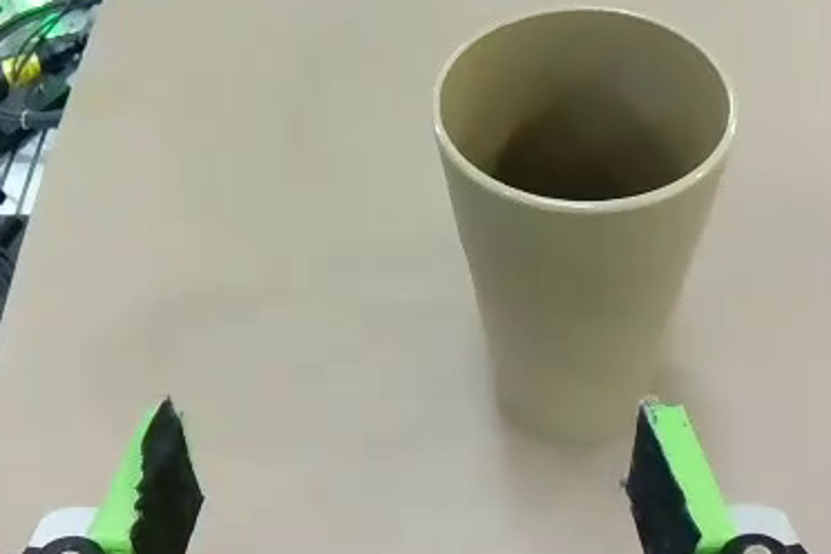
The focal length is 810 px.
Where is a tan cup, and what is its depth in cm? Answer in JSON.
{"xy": [584, 117], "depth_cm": 27.1}
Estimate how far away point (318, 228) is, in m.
0.411
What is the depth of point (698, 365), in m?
0.326
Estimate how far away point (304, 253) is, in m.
0.400
